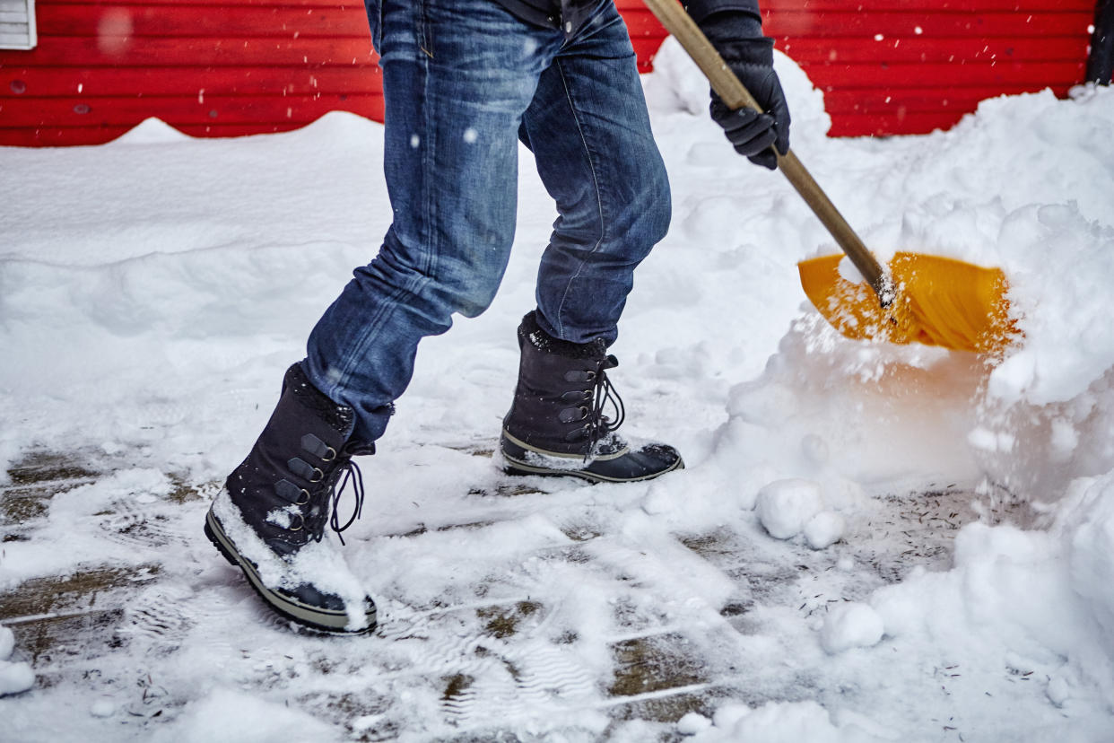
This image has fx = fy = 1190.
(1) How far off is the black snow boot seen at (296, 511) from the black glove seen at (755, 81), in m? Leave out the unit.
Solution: 0.97
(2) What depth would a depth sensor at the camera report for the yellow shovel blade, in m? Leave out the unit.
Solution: 2.00
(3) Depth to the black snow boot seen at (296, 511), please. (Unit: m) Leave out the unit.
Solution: 1.74
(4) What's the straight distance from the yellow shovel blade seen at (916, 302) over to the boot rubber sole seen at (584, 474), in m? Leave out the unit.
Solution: 0.65
